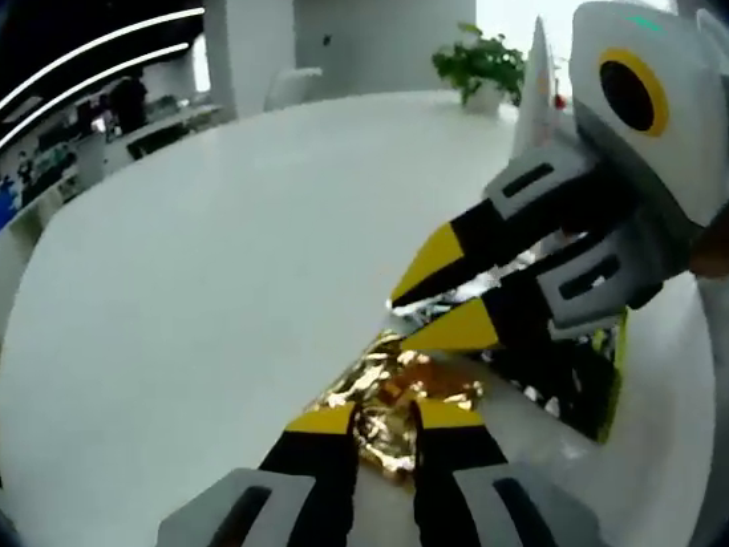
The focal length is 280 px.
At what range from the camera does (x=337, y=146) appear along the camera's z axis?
421 mm

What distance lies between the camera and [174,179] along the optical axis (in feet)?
1.247

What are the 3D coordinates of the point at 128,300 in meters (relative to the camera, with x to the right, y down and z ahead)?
(-0.199, 0.023, 0.175)

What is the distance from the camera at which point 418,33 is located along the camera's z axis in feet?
6.119

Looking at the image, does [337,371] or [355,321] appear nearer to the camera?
[337,371]

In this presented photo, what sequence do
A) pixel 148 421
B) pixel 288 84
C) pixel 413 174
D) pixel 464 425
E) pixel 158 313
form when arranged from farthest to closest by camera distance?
pixel 288 84, pixel 413 174, pixel 158 313, pixel 148 421, pixel 464 425

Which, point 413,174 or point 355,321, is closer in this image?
point 355,321

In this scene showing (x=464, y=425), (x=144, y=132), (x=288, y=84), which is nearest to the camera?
(x=464, y=425)

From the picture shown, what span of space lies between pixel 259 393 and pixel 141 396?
8.2 cm

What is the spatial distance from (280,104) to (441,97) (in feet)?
2.358

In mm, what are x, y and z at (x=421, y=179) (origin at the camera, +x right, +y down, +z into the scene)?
(66, -109, 311)

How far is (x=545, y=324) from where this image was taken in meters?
0.088

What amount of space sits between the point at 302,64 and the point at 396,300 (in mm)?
3816

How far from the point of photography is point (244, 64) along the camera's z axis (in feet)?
6.221

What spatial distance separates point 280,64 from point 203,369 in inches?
119.37

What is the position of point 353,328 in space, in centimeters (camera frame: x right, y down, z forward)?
(-0.6, 3.1, 15.9)

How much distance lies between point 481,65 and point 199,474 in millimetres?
1040

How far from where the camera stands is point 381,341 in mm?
146

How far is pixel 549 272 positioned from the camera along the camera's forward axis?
0.292ft

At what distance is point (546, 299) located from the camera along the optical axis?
8.8cm

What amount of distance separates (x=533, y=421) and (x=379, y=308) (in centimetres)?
11.0

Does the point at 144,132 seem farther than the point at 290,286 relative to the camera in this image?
Yes

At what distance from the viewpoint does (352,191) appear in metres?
0.289
